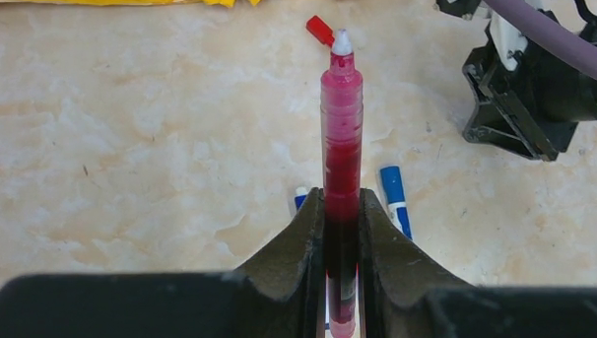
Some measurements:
### what is distance of the surface at 461,240 to the camera
Around 35.6 cm.

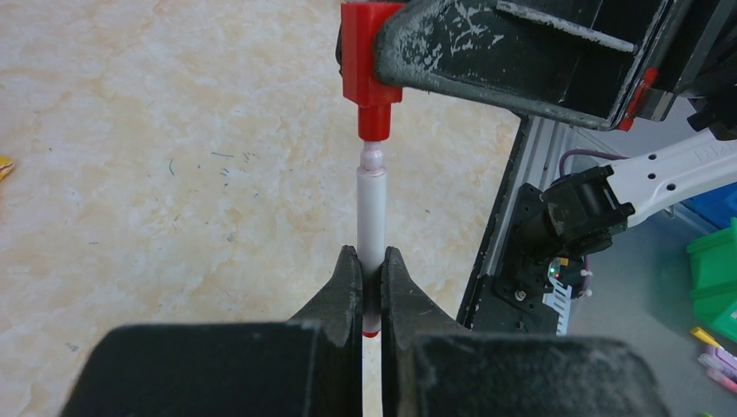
### what is distance of the surface at 542,43 to the camera
Around 11.0 cm.

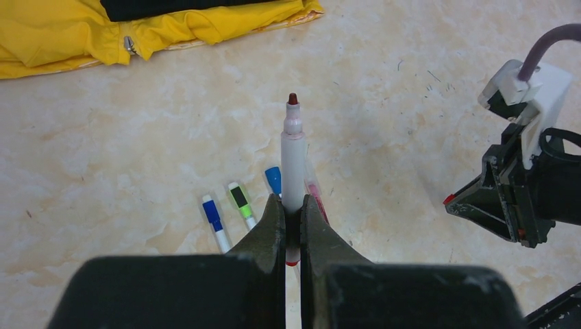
### what is distance of the surface at 303,40 to the camera
Around 40.1 cm.

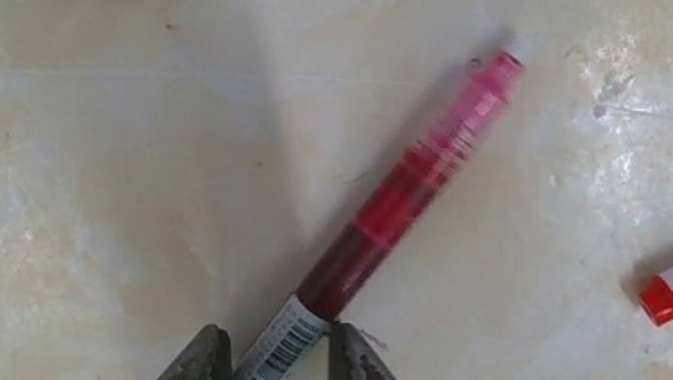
### what is distance of the surface at 236,364 to the camera
Around 15.4 cm.

